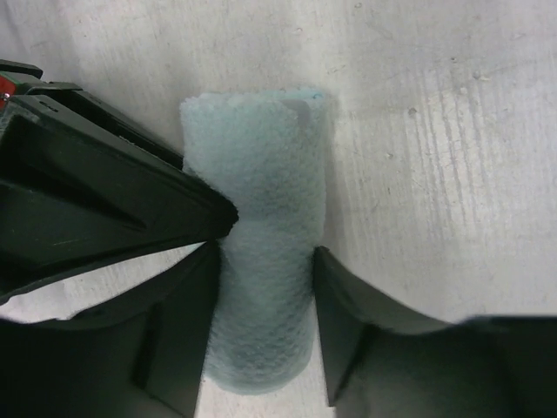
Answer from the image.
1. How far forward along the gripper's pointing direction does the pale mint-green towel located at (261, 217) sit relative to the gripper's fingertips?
0.5 centimeters forward.
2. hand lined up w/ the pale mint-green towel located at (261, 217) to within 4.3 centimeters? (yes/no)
yes
